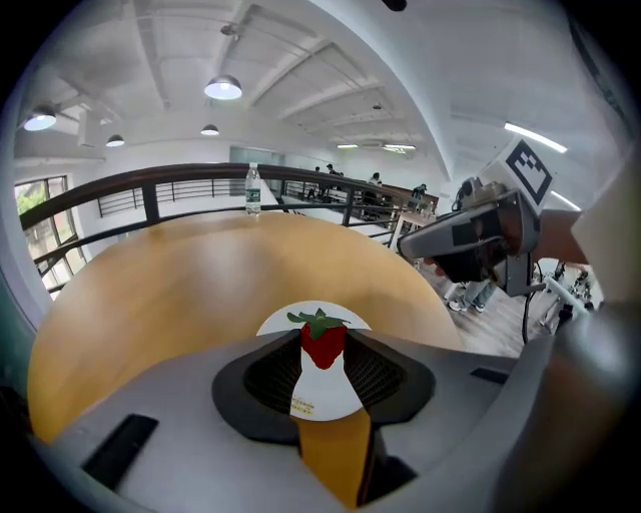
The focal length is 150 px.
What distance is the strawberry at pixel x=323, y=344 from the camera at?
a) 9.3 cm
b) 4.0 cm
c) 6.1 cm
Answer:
a) 9.3 cm
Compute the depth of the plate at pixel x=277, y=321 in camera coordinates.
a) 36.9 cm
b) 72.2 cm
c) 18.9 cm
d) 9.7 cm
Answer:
c) 18.9 cm
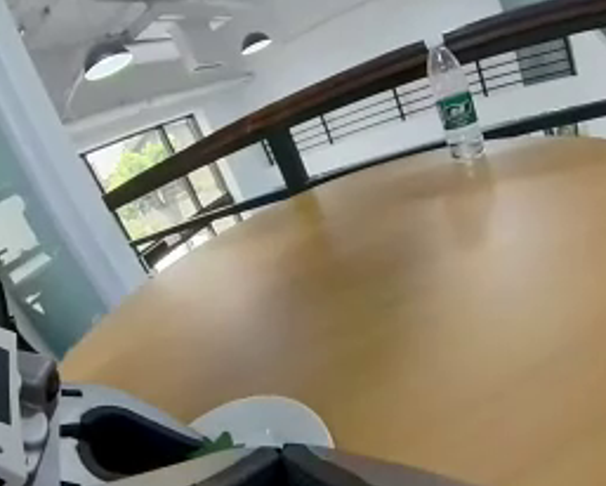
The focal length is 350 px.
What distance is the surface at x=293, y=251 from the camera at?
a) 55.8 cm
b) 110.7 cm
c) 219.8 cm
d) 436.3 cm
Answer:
a) 55.8 cm
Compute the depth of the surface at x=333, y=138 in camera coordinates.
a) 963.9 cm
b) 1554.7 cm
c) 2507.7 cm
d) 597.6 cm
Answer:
d) 597.6 cm
